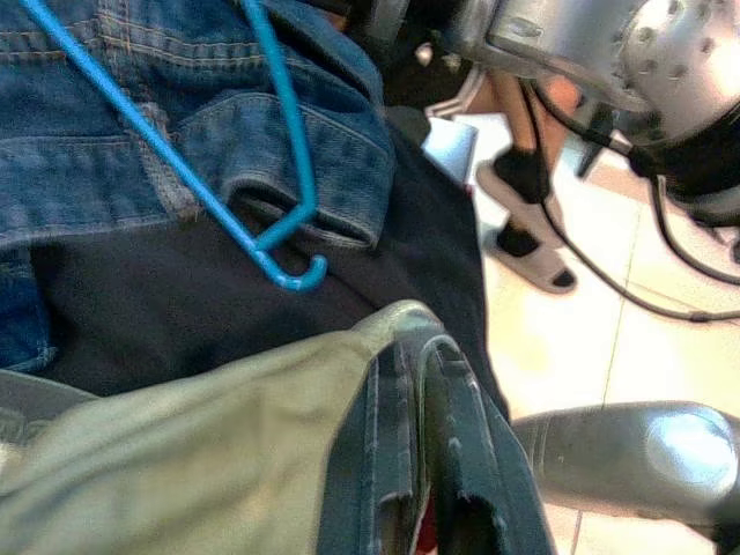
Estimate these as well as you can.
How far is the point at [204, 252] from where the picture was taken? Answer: About 19.5 cm from the camera.
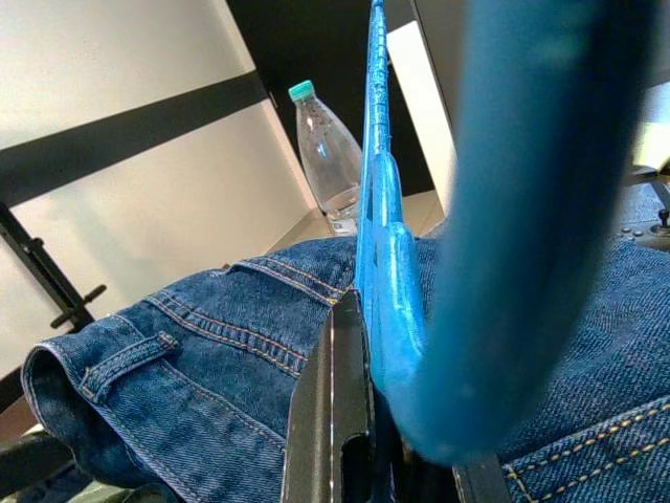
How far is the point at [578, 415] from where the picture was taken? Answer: About 12.5 cm from the camera.
